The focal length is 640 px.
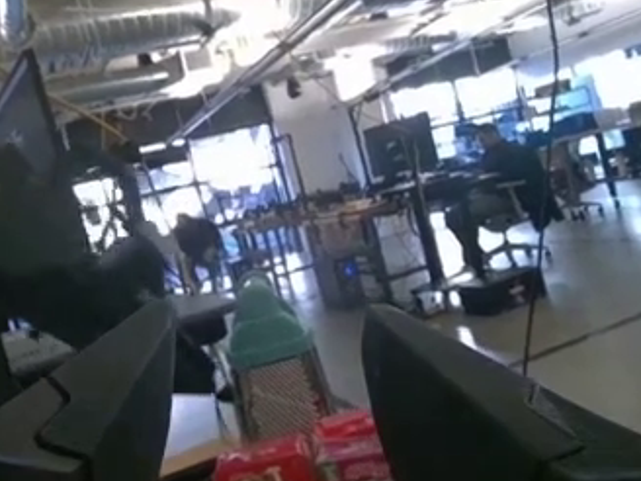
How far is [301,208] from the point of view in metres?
5.092

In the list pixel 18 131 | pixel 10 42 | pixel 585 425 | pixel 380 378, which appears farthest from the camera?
pixel 10 42

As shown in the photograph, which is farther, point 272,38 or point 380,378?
point 272,38

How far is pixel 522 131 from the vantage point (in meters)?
5.357

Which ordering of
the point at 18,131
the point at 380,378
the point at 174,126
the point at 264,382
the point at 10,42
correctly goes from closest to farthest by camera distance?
the point at 380,378
the point at 264,382
the point at 18,131
the point at 10,42
the point at 174,126

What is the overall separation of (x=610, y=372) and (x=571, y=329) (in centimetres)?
63.1

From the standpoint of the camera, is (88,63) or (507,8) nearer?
(88,63)

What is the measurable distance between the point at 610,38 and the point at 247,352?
5.858 meters

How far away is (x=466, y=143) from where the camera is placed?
5157 millimetres

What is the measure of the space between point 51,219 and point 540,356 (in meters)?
3.435

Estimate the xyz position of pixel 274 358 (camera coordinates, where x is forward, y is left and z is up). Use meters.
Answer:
(0.568, 0.043, -0.104)

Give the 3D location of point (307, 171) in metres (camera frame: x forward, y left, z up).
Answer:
(5.171, 0.122, 0.564)

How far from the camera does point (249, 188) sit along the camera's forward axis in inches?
201.45

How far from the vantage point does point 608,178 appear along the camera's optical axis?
18.088 feet

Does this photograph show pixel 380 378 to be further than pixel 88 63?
No

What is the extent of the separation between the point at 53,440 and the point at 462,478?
4.6cm

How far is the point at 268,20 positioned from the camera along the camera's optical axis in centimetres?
465.9

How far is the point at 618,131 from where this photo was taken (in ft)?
18.026

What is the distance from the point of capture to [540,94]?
543.8 cm

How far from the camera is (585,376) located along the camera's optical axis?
314.6 centimetres

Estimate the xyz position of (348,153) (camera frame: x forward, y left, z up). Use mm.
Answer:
(5253, -208, 712)

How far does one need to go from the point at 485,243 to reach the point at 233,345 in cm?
437.3

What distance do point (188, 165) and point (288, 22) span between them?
1374mm
